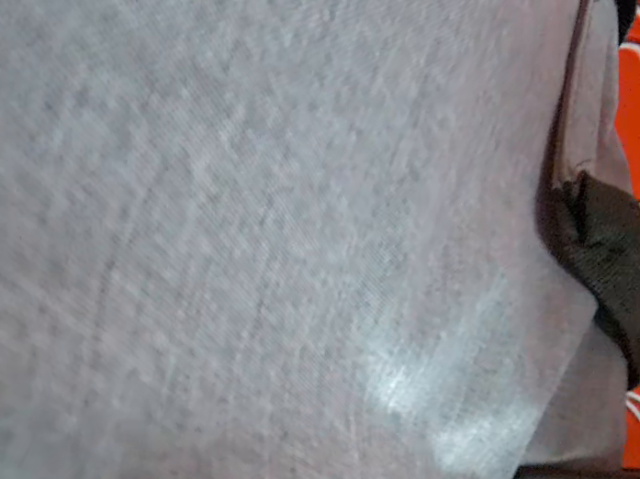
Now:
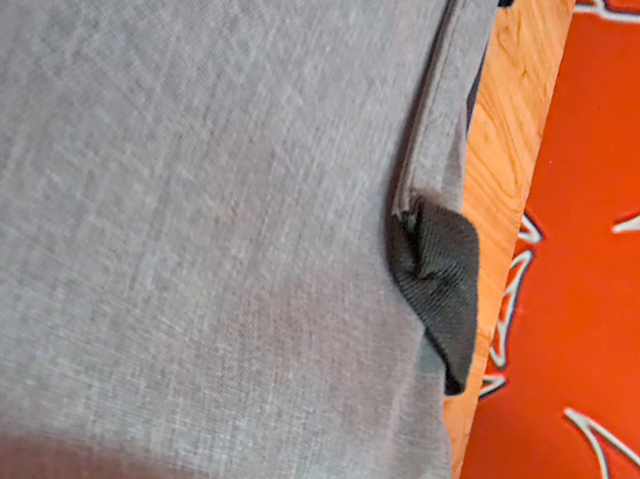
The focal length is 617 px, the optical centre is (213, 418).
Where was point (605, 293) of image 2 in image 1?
hidden
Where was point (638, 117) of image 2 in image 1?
[616, 125]
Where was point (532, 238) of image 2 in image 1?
hidden
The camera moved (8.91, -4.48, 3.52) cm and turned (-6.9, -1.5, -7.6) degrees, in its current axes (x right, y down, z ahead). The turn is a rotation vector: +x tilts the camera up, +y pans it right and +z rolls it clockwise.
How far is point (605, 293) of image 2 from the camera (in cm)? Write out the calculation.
In image 1: hidden, so can't triangulate
Depth ~ 56.9 cm
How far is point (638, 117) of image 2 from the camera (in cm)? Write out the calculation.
In image 1: (616, 125)
Lens distortion: small, but non-square pixels can throw off triangulation
Depth ~ 55.6 cm
